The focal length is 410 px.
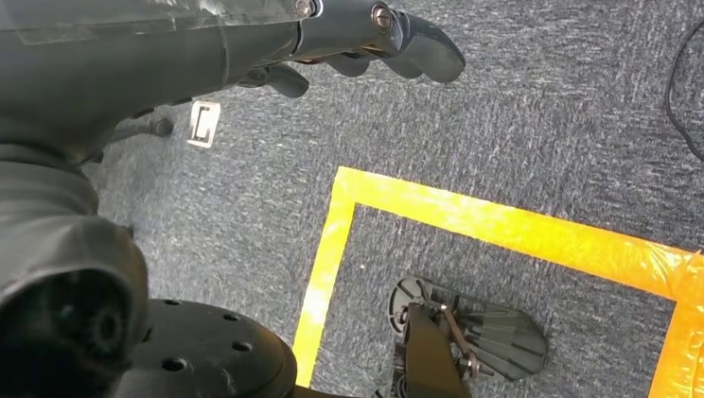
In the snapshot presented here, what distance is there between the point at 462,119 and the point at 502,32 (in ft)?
0.456

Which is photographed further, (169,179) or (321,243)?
(169,179)

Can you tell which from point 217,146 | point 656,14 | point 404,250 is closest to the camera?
point 656,14

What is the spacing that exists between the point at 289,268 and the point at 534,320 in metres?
0.454

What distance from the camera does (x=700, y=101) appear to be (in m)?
0.458

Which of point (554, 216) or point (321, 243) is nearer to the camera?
point (554, 216)

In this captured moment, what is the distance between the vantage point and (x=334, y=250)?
74.7 cm

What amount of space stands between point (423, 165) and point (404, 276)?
6.97 inches

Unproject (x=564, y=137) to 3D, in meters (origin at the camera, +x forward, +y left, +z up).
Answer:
(0.536, -0.281, 0.082)

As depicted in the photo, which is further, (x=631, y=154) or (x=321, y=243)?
(x=321, y=243)

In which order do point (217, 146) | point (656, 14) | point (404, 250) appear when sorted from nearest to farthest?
point (656, 14) → point (404, 250) → point (217, 146)

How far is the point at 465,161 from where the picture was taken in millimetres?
614

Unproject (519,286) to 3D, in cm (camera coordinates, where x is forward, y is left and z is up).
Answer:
(55.2, -22.6, -11.8)

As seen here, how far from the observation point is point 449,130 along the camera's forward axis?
0.631 metres

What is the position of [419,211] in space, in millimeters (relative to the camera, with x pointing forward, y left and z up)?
(651, -108, -19)

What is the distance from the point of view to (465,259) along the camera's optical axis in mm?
600

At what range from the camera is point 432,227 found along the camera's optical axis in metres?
0.635

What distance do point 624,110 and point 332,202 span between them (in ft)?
1.539

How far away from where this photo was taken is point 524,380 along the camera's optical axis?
1.758 ft

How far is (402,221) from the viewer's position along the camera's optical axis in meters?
0.668

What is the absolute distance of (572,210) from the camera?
52.4cm

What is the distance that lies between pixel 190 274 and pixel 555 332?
0.816 metres

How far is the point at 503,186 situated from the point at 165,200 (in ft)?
2.947
